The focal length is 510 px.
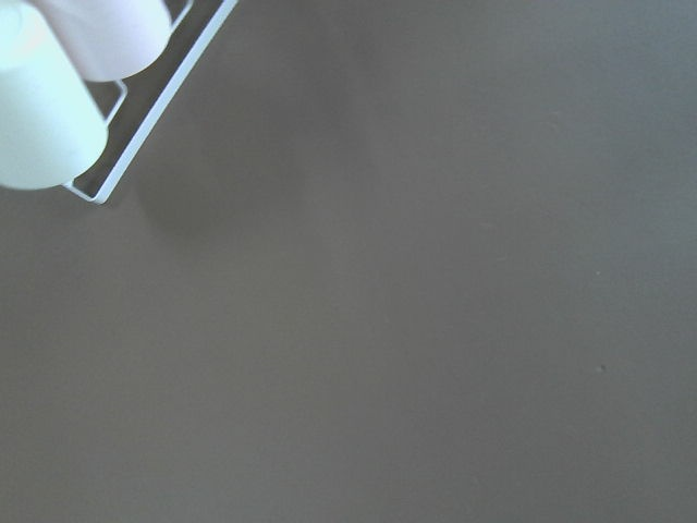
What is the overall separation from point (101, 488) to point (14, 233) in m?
0.183

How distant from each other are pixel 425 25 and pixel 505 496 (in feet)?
1.146

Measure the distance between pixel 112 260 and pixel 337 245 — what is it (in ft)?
0.515

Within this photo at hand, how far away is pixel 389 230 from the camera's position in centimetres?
36.8

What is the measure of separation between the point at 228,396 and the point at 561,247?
0.858 feet

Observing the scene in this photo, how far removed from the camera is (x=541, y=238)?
14.69 inches

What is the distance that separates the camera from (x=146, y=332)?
1.142ft

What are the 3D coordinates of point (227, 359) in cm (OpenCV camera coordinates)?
(-8.4, 6.5, 35.0)

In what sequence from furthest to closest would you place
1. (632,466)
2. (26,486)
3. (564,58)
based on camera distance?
(564,58) > (632,466) > (26,486)

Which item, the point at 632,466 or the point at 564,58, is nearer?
the point at 632,466

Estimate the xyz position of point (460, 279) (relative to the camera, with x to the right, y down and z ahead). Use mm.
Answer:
(80, 11, 367)

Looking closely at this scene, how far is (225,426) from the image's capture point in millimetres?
345

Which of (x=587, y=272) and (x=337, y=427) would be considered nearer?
(x=337, y=427)

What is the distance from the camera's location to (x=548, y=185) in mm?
378

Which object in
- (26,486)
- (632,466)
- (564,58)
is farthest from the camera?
(564,58)

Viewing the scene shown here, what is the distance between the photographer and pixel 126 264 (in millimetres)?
354

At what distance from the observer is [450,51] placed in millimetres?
386

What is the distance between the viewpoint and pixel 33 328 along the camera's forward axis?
343 mm

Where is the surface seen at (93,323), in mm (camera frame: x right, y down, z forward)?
(-175, 40, 346)

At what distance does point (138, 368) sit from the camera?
34.5 centimetres

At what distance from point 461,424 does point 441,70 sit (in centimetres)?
26.1

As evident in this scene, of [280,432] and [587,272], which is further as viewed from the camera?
[587,272]

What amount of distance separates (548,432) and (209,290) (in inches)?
10.21
